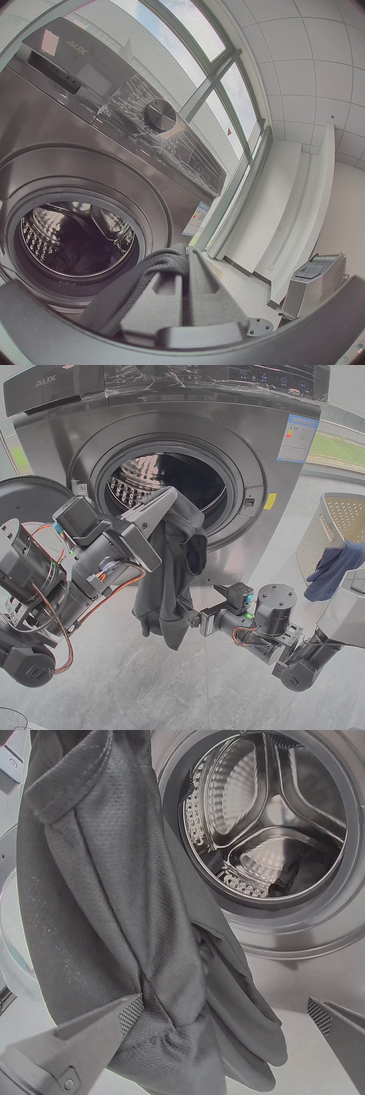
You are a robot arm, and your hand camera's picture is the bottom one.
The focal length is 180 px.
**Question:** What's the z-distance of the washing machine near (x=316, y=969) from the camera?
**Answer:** roughly 9.9 in

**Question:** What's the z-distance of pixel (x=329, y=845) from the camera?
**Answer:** roughly 13.4 in

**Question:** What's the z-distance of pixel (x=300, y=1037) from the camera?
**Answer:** roughly 12.5 in

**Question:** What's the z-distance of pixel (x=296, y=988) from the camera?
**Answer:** roughly 12.4 in

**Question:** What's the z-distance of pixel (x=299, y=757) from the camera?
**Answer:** roughly 10.8 in

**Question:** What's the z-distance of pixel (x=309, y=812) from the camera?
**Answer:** roughly 13.0 in

